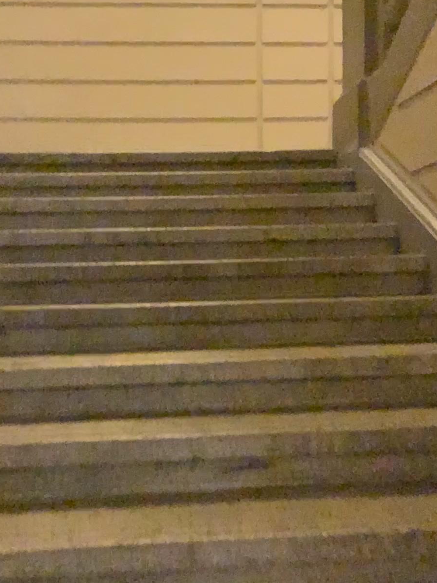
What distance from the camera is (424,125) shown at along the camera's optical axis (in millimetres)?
3143

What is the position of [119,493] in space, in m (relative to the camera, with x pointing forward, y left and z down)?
(1.88, 0.25, 0.50)

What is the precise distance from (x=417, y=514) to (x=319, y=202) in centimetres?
230

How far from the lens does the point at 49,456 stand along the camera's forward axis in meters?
1.90

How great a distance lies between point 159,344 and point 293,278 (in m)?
0.76

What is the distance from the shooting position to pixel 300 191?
13.0ft

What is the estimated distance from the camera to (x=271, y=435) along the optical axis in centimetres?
204

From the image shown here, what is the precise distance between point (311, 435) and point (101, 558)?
0.69m

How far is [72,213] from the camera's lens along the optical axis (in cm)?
357

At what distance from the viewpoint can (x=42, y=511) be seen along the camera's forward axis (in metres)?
1.81

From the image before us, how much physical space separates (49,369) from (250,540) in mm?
952

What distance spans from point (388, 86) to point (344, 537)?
8.18ft

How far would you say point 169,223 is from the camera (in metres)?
3.54

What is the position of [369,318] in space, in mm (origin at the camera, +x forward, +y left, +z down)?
(2735, -530, 96)

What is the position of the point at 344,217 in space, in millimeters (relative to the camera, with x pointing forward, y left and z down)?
(3683, -588, -346)

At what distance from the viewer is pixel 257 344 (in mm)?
2563

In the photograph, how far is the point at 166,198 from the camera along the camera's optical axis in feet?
12.5
